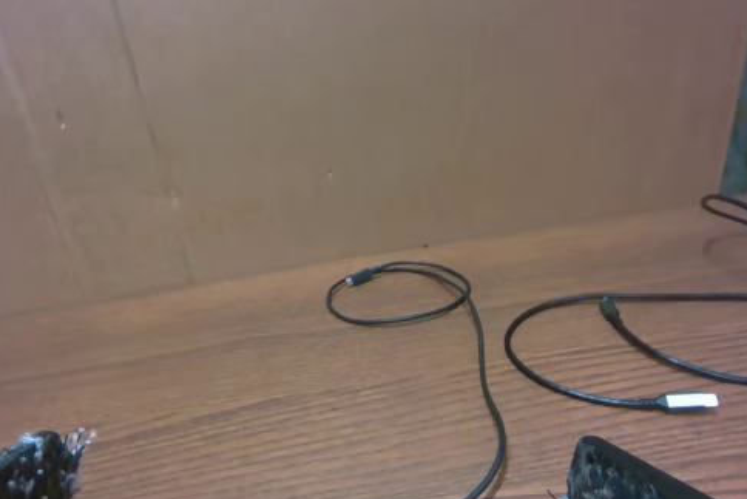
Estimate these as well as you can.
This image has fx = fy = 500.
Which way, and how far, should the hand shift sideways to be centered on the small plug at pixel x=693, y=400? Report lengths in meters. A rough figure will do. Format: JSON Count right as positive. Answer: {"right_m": 0.24}
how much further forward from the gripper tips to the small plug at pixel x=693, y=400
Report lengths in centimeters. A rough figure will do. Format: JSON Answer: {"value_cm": 19}
